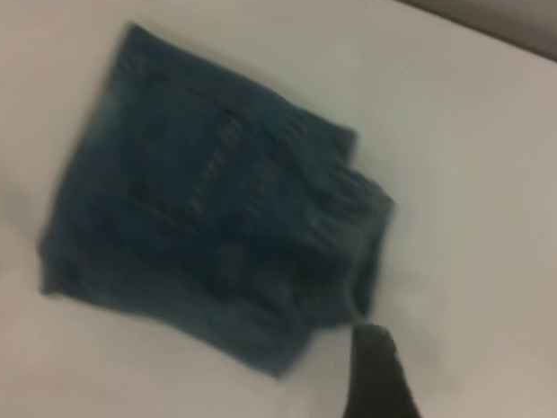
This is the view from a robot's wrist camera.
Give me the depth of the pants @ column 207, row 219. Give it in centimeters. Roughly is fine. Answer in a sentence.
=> The z-distance from the camera to the pants @ column 207, row 219 is 46 centimeters.
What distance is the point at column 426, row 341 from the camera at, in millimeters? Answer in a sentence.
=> The distance between the lens and the point at column 426, row 341 is 473 millimeters.
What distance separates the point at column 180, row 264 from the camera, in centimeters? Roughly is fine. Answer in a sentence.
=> The point at column 180, row 264 sits 46 centimeters from the camera.
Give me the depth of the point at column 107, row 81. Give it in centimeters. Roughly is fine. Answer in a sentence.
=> The depth of the point at column 107, row 81 is 48 centimeters.
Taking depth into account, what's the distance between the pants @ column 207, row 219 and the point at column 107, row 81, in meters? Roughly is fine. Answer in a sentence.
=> The pants @ column 207, row 219 and the point at column 107, row 81 sit about 0.15 meters from each other.
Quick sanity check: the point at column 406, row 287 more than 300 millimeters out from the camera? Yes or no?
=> Yes.
